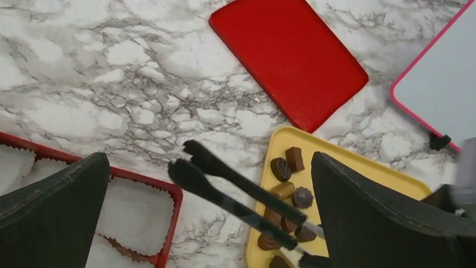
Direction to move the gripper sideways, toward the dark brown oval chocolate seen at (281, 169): right.
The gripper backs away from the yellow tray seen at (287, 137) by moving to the left.
